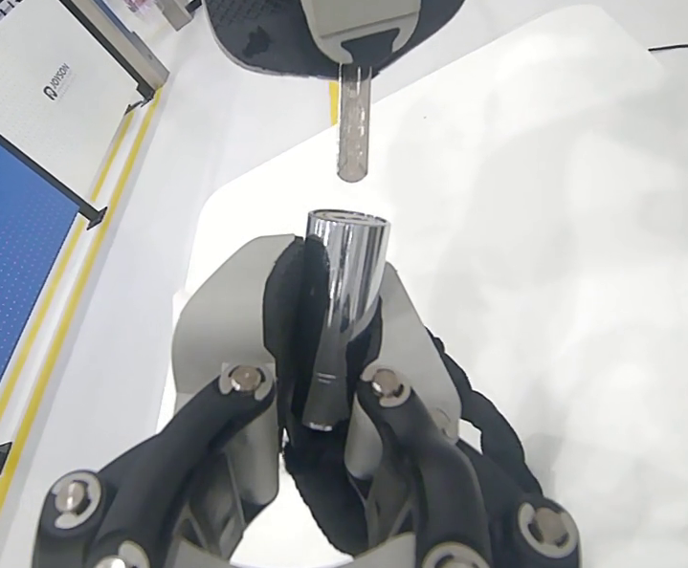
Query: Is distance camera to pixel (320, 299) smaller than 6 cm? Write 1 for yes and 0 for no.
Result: 0
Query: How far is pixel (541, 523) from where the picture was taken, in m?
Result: About 0.078 m
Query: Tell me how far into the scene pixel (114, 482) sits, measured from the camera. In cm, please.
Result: About 7.3 cm
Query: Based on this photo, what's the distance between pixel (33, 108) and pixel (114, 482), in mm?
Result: About 3280 mm
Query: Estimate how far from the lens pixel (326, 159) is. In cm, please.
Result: About 63.0 cm
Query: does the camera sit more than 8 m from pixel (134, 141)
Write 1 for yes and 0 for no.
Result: 0
